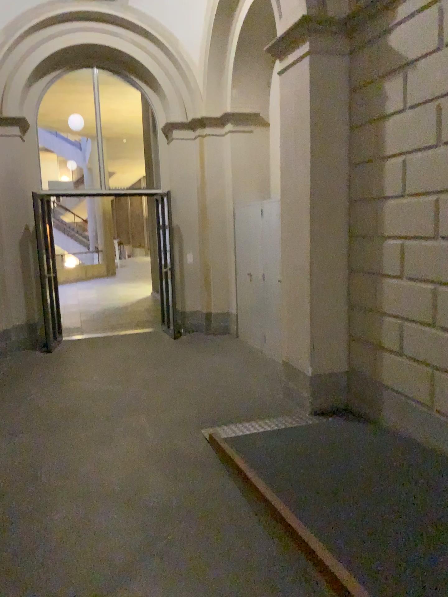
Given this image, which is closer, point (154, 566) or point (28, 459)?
point (154, 566)

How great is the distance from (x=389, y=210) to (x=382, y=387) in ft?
4.37

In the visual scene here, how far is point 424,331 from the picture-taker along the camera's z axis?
329cm

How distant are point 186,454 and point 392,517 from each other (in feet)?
4.95

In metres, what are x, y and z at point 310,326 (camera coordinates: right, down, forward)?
(0.74, 0.29, 4.21)

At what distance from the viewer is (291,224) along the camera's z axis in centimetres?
410

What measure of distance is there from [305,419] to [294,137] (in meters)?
2.29

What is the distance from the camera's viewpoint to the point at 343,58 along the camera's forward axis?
3.89 meters

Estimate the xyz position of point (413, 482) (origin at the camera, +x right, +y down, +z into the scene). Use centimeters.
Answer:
(106, 106, 275)

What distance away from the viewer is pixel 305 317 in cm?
420

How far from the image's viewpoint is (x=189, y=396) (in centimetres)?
460

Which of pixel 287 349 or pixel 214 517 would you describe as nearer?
pixel 214 517

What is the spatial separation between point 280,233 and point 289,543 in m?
2.49

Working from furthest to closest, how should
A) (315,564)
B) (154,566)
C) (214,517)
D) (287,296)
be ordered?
(287,296), (214,517), (154,566), (315,564)

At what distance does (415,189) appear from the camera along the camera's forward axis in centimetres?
323

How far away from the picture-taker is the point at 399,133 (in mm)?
3334

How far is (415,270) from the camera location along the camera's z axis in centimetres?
330

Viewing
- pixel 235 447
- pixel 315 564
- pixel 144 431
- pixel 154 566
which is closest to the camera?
pixel 315 564

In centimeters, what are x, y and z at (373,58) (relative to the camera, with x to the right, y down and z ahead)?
(108, -168, 356)

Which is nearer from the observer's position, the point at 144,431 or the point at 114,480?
the point at 114,480

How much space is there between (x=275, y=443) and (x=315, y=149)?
2.28 m

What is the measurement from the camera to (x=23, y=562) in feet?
7.92

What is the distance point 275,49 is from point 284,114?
58cm
